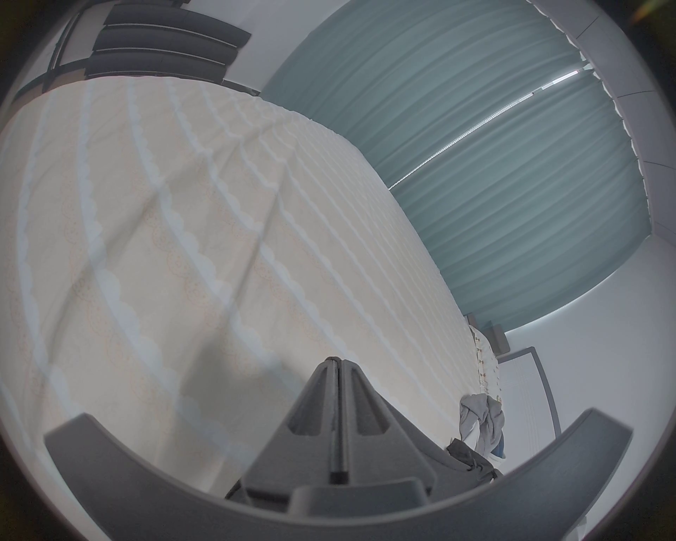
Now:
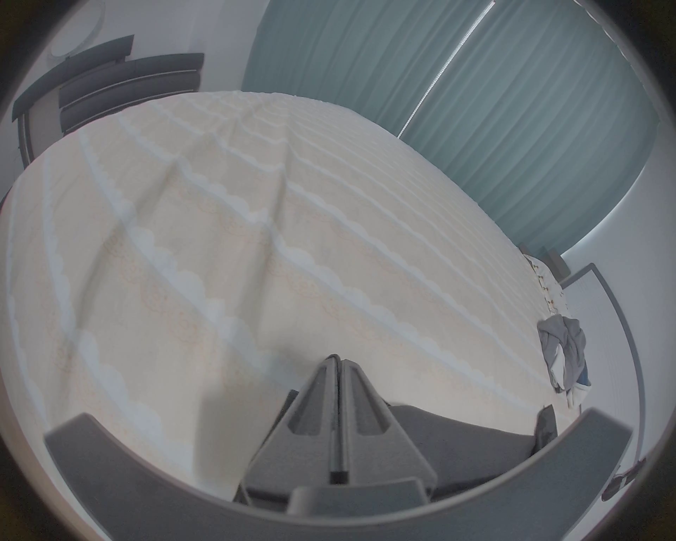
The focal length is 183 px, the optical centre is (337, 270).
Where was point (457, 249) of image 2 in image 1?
[401, 329]
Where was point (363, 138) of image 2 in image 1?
[355, 190]
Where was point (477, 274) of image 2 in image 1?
[413, 354]
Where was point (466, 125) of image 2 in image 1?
[454, 197]
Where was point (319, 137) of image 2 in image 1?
[313, 185]
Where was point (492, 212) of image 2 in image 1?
[452, 280]
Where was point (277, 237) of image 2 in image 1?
[236, 312]
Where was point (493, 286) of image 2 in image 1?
[425, 365]
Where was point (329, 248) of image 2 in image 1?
[281, 329]
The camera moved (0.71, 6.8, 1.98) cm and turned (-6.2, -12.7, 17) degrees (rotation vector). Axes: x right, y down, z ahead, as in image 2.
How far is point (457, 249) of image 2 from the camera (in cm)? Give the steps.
Match in image 1: (401, 329)
Lens distortion: too large to triangulate
Depth ~ 29.9 cm
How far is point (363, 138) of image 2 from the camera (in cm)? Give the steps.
Match in image 1: (355, 190)
Lens distortion: too large to triangulate
Depth ~ 46.7 cm
